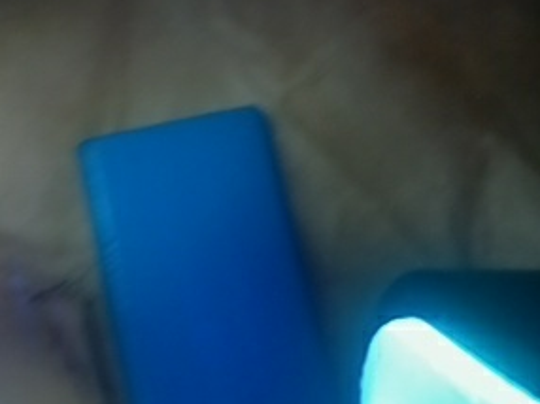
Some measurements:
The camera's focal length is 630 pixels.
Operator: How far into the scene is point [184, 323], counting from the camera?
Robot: 94 mm.
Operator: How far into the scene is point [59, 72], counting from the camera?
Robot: 103 mm.
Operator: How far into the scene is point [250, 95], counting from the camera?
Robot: 113 mm.
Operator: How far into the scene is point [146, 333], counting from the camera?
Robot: 92 mm.
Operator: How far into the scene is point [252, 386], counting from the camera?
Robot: 96 mm.
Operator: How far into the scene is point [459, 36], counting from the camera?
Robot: 120 mm.
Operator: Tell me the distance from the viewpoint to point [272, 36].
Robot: 113 mm.
